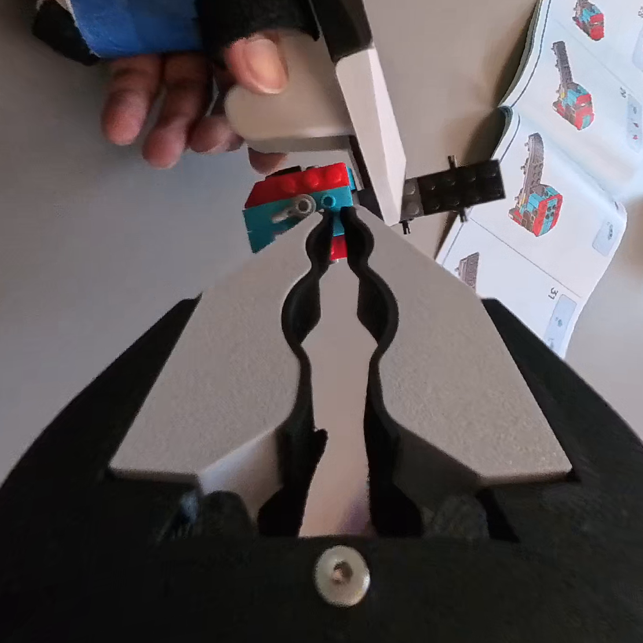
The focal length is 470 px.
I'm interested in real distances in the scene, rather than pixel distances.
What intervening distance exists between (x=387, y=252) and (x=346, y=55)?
8.3cm

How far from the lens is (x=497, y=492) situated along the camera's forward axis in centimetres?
6.6

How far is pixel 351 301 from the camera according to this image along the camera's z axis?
0.269 meters

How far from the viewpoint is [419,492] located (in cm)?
7.6

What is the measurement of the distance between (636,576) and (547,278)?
0.295 metres

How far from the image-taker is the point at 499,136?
0.306 m

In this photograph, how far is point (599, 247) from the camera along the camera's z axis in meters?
0.322

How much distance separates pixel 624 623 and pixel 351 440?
0.225m

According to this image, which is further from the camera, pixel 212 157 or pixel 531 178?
pixel 531 178

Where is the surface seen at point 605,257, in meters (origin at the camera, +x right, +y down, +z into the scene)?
(0.208, -0.049, 0.326)

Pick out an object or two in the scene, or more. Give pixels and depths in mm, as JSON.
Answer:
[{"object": "long black studded plate", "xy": [455, 188], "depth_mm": 177}, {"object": "open instruction booklet", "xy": [569, 121], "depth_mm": 310}, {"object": "lego model", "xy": [298, 199], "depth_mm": 155}]

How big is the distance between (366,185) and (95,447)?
0.461ft

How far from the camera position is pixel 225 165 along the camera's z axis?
23.7cm

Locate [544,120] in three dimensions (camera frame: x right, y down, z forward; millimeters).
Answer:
(158, -144, 305)

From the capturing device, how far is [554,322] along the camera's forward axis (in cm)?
32.7

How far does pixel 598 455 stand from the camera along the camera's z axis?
7.0 centimetres
